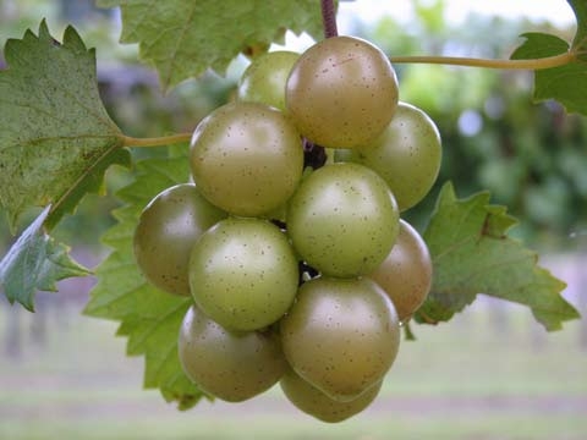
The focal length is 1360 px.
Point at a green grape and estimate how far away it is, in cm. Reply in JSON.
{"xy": [341, 335], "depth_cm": 29.8}
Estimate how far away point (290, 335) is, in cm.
30.3
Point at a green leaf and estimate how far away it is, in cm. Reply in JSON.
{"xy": [138, 295], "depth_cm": 39.7}
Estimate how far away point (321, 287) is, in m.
0.303
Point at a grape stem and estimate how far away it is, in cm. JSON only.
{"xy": [492, 64], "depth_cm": 33.3}
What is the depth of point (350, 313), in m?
0.298
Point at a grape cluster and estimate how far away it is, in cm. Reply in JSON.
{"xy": [300, 231], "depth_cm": 30.2}
